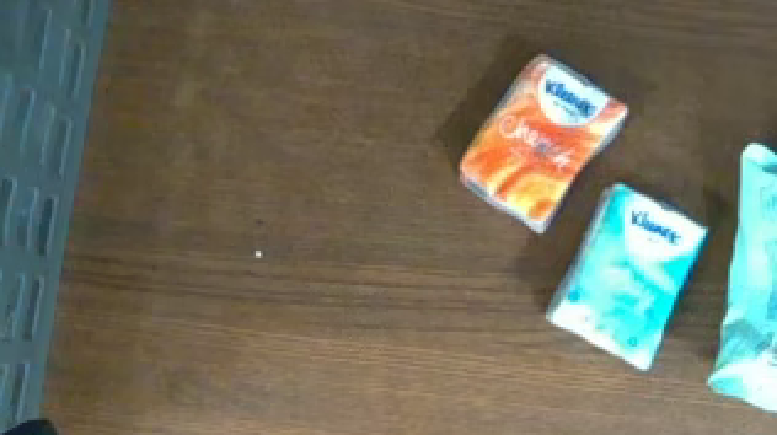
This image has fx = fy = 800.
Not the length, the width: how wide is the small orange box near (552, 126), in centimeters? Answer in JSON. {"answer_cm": 5.1}
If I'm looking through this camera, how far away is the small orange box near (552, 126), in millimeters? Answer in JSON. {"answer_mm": 395}
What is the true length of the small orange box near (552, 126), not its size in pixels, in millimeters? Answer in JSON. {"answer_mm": 78}
